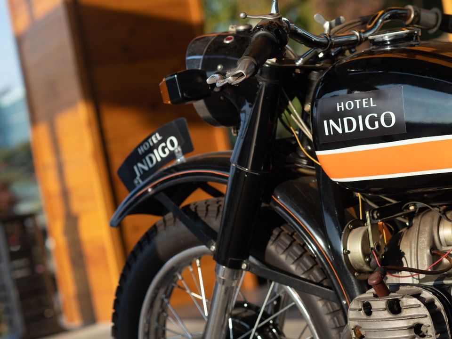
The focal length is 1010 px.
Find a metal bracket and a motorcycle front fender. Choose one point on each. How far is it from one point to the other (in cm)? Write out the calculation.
Metal bracket: at (291, 280), depth ~ 268.3 cm
Motorcycle front fender: at (217, 170), depth ~ 285.6 cm
Offset across the image ~ 35.3 cm
Depth offset = 285.6 - 268.3 = 17.3 cm
Distance = sqrt(offset across the image**2 + depth offset**2) = sqrt(35.3**2 + 17.3**2) = 39.3 cm
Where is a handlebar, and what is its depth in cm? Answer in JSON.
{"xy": [284, 29], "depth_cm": 242.6}
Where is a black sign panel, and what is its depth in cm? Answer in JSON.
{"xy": [361, 115], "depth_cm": 241.1}
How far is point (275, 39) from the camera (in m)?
2.37
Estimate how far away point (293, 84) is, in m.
2.76
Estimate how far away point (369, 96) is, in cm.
239.9
